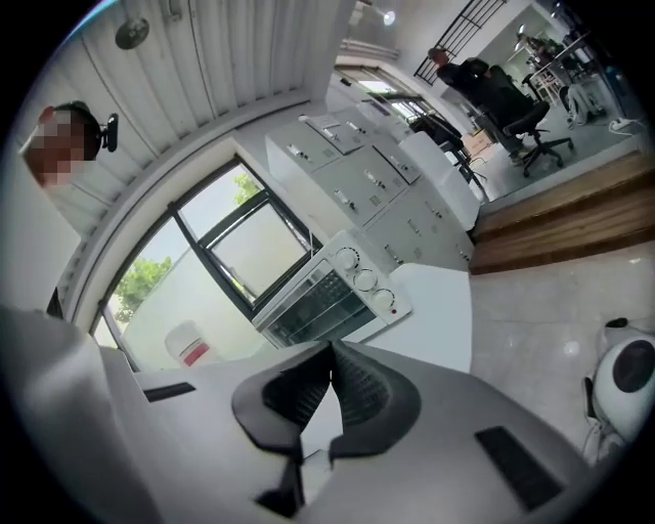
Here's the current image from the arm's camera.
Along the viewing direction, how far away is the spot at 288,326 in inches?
18.7 inches.
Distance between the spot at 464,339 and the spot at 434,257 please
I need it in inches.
37.9 inches.
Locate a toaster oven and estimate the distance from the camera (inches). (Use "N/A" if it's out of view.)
333,291, 15.7 inches
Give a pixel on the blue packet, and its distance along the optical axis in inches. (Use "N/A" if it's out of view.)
N/A
